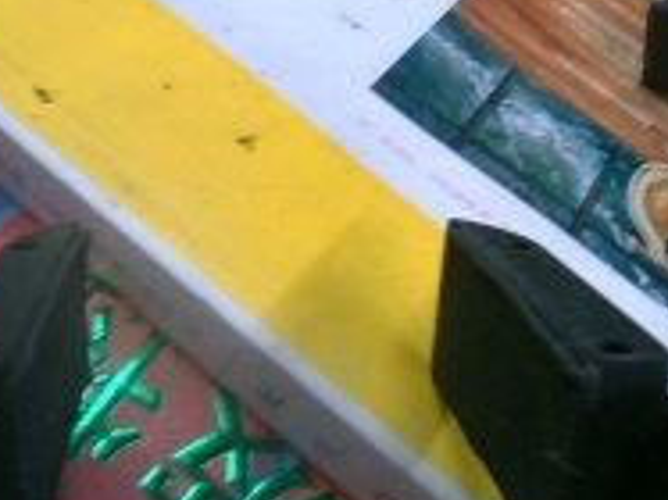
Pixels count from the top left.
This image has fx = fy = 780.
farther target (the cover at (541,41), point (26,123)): cover at (541,41)
